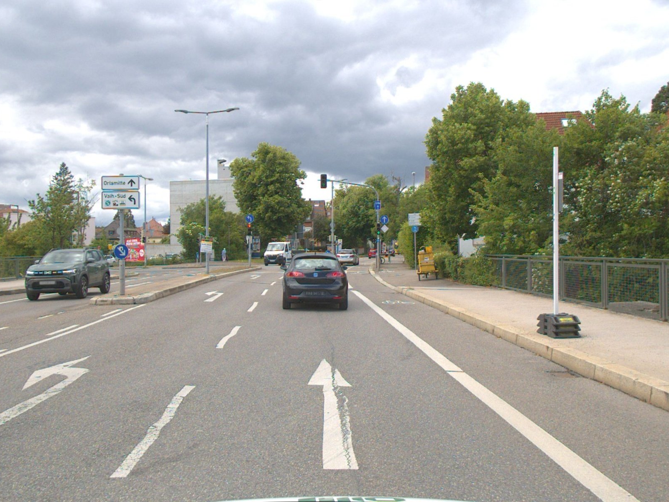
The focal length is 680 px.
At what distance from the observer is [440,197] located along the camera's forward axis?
27906 millimetres

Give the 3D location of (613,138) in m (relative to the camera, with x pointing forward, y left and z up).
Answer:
(21.39, -8.74, 3.37)

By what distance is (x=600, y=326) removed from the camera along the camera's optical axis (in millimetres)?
12387

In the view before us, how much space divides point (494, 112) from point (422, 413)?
23.1 m

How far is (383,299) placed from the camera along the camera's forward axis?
21710 mm

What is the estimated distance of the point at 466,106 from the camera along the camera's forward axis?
28698 mm

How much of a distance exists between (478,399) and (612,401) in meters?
1.42

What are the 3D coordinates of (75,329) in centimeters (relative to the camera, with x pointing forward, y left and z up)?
(1323, 512, -149)

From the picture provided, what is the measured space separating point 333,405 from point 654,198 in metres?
15.4

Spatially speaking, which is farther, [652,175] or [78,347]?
[652,175]

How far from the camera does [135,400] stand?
6.84 metres

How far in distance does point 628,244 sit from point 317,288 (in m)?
11.0

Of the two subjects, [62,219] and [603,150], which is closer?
[603,150]

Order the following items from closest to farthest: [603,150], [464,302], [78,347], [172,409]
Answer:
[172,409] → [78,347] → [464,302] → [603,150]

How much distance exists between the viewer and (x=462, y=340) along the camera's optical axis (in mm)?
12182

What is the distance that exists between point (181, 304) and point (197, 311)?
219cm

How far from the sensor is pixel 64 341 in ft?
37.3

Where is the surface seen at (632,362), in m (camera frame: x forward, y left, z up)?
(8.60, -3.75, -1.34)

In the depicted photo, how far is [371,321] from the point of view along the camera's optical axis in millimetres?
15191

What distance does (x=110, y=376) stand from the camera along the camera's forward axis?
26.9 feet

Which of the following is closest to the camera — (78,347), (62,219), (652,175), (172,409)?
(172,409)

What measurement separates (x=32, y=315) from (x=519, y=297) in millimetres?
13229

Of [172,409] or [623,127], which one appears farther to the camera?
[623,127]
